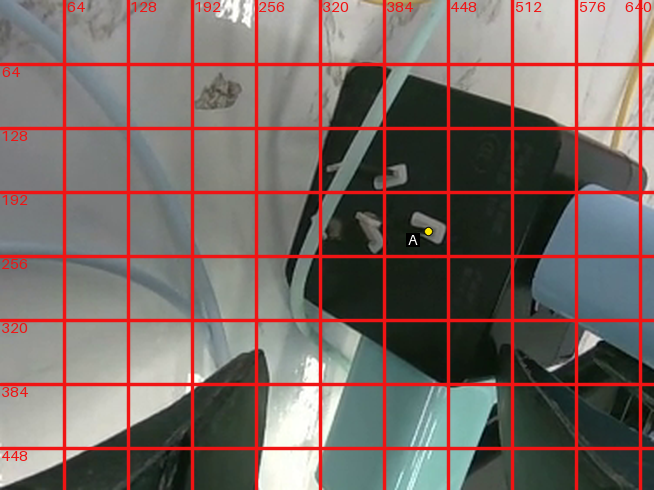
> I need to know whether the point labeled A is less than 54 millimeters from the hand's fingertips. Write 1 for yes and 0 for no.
1
